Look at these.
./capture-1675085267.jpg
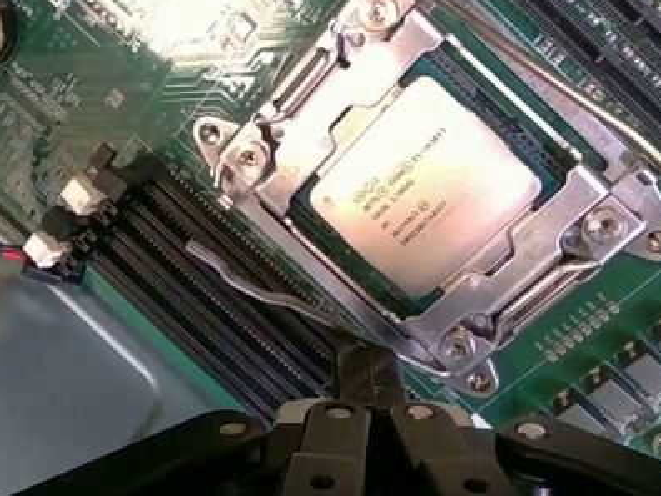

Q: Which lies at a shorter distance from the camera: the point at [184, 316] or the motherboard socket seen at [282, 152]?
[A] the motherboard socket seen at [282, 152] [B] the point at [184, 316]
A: [A] the motherboard socket seen at [282, 152]
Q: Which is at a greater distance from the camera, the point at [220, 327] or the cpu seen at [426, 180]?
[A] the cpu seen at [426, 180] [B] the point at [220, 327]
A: [B] the point at [220, 327]
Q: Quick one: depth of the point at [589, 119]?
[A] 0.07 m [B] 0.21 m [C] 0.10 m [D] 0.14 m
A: [D] 0.14 m
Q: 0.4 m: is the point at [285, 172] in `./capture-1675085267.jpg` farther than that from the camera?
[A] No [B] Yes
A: [A] No
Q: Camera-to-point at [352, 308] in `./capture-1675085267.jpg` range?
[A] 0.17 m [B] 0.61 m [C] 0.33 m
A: [A] 0.17 m
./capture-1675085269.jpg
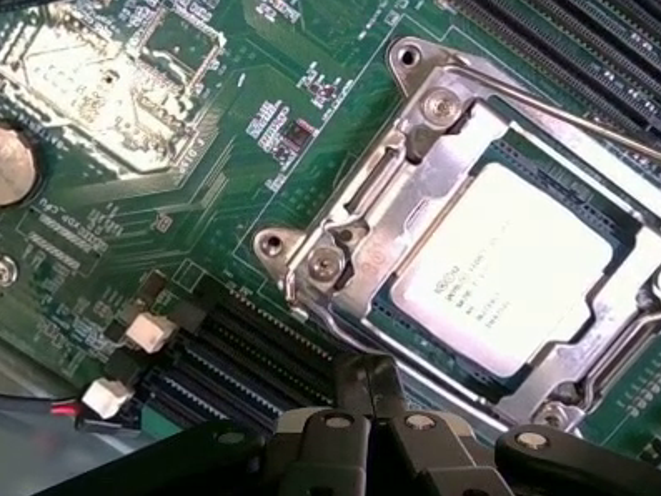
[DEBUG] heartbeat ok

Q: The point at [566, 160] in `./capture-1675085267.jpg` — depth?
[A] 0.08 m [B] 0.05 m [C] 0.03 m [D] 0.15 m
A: [D] 0.15 m
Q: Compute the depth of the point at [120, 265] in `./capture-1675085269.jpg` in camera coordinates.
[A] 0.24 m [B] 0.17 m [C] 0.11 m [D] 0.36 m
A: [B] 0.17 m
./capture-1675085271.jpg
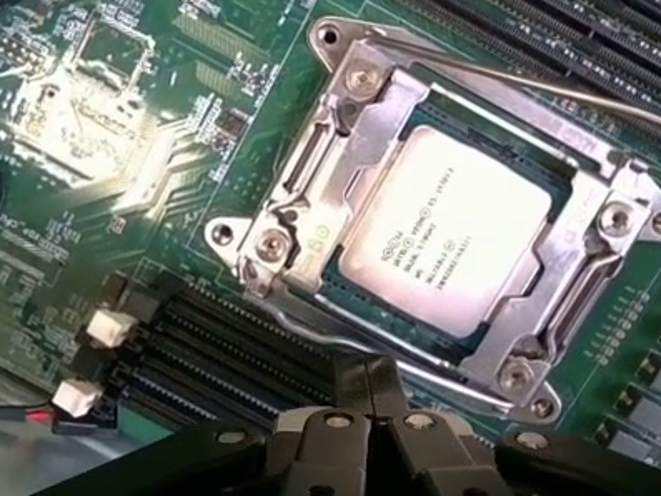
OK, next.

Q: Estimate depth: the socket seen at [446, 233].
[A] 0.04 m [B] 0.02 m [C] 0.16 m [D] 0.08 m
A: [C] 0.16 m
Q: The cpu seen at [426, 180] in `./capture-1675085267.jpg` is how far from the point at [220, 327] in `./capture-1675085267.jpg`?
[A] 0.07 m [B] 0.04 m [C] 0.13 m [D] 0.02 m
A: [A] 0.07 m
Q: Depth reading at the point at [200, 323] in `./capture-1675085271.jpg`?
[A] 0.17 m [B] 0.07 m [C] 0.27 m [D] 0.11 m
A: [A] 0.17 m
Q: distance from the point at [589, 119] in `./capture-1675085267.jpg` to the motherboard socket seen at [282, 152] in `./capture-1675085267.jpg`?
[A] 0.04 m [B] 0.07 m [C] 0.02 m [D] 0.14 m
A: [B] 0.07 m
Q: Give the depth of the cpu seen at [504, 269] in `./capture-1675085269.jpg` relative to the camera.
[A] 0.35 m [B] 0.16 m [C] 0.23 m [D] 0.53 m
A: [B] 0.16 m
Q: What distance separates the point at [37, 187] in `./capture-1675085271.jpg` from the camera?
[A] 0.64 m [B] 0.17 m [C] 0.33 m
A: [B] 0.17 m
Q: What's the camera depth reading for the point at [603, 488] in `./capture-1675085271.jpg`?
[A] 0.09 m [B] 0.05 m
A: [A] 0.09 m
